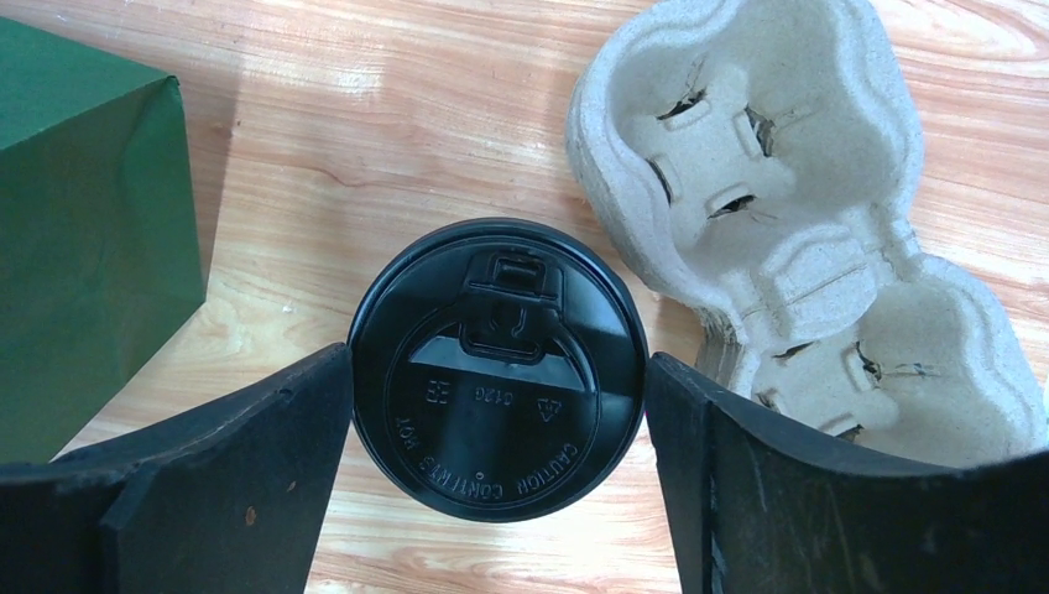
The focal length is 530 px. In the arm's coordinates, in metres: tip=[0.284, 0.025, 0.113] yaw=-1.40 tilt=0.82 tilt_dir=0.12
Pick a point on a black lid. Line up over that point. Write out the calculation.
Black lid: at (500, 349)
Going straight down, the gripper lands at: (497, 358)
Error right in the picture ≈ 0.001 m
Error up in the picture ≈ 0.004 m
Picture right, in the arm's axes = (cos(yaw), sin(yaw)) = (cos(-1.40), sin(-1.40)) = (0.170, -0.985)
Picture up, in the arm's axes = (-sin(yaw), cos(yaw)) = (0.985, 0.170)
Move = error right × picture right + error up × picture up = 0.001 × (0.170, -0.985) + 0.004 × (0.985, 0.170) = (0.004, 0.000) m
Goal = tip + move = (0.284, 0.025) + (0.004, 0.000) = (0.288, 0.025) m
Distance to move = √(0.004² + 0.000²) = 0.004 m
Lined up to begin with (within 0.02 m)? 0.004 < 0.02, so yes
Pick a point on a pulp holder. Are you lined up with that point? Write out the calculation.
Pulp holder: at (749, 151)
Going straight down, the gripper lands at: (497, 358)
Error right in the picture ≈ 0.102 m
Error up in the picture ≈ 0.071 m
Picture right, in the arm's axes = (cos(yaw), sin(yaw)) = (cos(-1.40), sin(-1.40)) = (0.170, -0.985)
Picture up, in the arm's axes = (-sin(yaw), cos(yaw)) = (0.985, 0.170)
Move = error right × picture right + error up × picture up = 0.102 × (0.170, -0.985) + 0.071 × (0.985, 0.170) = (0.087, -0.088) m
Goal = tip + move = (0.284, 0.025) + (0.087, -0.088) = (0.371, -0.063) m
Distance to move = √(0.087² + (-0.088)²) = 0.124 m
Lined up (within 0.02 m)? 0.124 ≥ 0.02, so no
